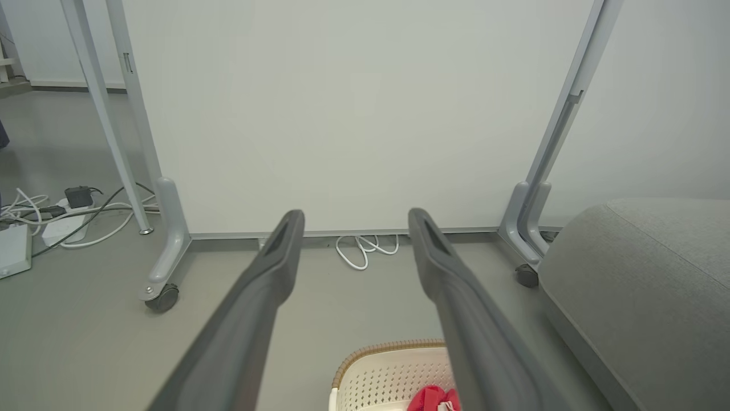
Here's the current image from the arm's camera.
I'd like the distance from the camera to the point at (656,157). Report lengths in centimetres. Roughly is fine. 83 cm.
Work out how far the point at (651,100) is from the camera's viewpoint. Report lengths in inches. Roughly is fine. 29 in.
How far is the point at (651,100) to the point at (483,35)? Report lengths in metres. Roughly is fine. 0.55 m.
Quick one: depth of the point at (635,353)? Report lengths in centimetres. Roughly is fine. 41 cm.
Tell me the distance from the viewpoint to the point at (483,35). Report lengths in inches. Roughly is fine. 23 in.
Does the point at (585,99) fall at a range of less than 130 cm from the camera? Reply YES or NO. YES.
